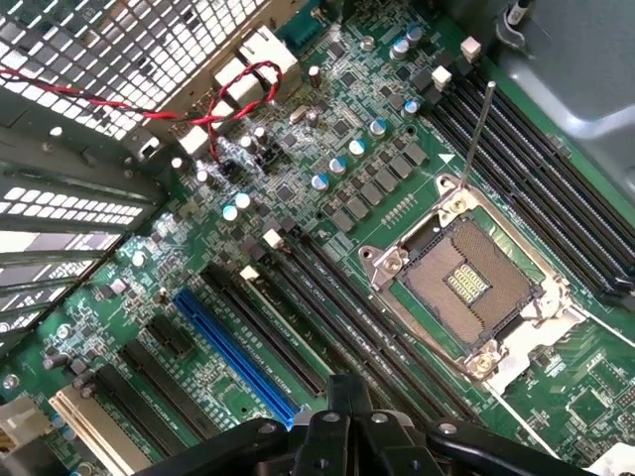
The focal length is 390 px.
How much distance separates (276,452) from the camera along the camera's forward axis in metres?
0.097

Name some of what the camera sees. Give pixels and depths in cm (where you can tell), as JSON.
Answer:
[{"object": "red-and-black twisted wire", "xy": [213, 104]}, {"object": "empty CPU socket", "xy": [466, 283], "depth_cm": 20.7}]

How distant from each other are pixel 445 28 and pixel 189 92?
13.9cm

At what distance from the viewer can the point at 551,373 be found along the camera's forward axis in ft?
0.674

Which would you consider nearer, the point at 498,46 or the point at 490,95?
the point at 490,95

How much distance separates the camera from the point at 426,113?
0.667 ft

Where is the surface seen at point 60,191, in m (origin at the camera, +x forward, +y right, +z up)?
(0.138, -0.091, 0.018)

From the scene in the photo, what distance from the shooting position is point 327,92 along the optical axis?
0.210m

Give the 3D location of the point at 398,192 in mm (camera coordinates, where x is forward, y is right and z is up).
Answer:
(209, 44, 27)

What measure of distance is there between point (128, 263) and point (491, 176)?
20.1 cm

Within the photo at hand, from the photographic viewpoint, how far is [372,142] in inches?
8.24

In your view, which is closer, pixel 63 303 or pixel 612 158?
pixel 612 158

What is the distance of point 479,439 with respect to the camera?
0.095 meters

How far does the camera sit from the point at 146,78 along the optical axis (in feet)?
0.515

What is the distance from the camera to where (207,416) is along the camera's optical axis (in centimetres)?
21.3

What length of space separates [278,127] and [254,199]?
0.041 meters

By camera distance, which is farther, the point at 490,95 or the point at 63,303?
the point at 63,303

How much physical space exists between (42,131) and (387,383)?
0.189 m
